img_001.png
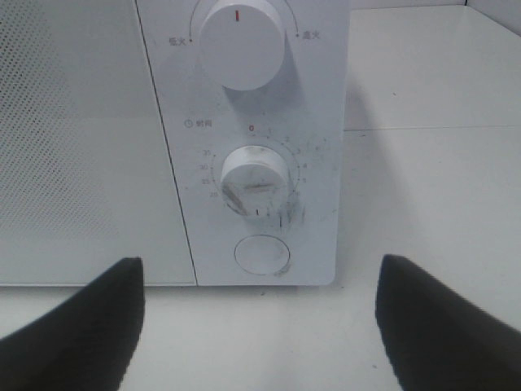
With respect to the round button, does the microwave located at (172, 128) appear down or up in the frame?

up

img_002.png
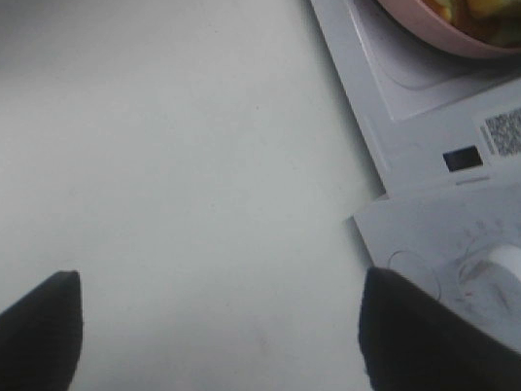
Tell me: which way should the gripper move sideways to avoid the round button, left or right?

left

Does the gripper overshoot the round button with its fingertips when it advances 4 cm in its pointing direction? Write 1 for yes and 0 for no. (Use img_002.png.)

0

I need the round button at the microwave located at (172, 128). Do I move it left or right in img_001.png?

left

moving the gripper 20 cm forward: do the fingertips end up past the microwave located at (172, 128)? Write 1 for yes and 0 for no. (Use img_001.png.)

1

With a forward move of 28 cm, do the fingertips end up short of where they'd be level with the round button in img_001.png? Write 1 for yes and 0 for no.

0

